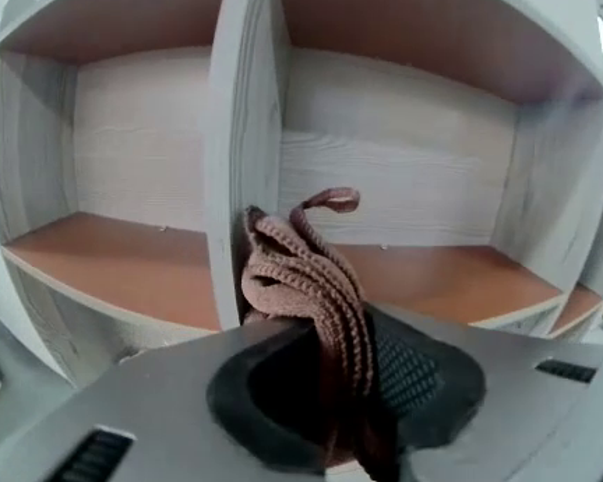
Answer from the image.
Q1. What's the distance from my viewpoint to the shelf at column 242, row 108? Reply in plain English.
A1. Depth: 3 inches.

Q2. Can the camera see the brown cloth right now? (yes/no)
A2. Yes.

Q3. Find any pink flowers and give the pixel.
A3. I can't see the pink flowers here.

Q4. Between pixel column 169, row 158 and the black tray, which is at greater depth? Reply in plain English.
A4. There isn't a black tray in this view.

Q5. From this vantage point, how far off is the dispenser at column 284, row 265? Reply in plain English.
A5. I can't spot any dispenser.

